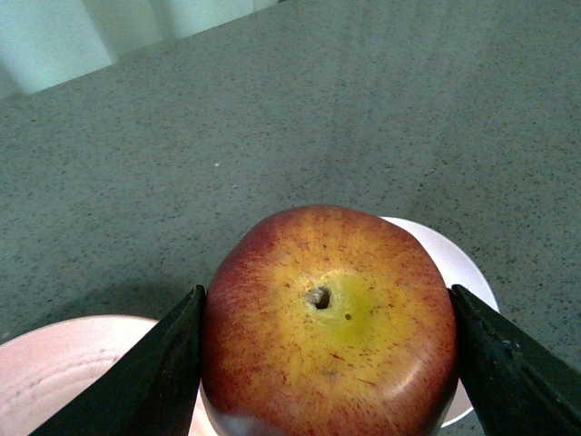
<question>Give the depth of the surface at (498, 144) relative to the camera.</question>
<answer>330 millimeters</answer>
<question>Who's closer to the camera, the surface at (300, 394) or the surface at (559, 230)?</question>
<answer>The surface at (300, 394)</answer>
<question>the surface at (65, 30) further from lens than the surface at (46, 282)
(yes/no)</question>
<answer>Yes</answer>
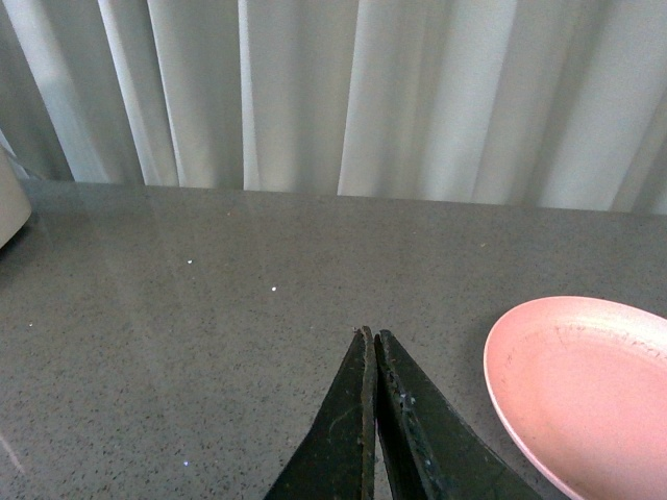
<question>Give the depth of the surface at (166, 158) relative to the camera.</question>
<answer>676 millimeters</answer>
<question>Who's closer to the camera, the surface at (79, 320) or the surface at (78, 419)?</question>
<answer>The surface at (78, 419)</answer>
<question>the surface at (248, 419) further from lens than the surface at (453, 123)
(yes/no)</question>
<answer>No</answer>
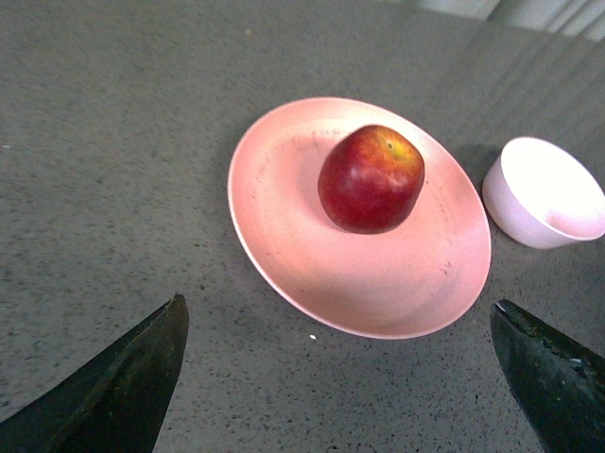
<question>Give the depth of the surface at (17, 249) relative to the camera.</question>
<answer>237 millimeters</answer>
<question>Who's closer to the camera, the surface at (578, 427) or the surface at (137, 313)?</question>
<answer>The surface at (578, 427)</answer>
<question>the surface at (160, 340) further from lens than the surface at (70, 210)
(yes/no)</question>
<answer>No</answer>
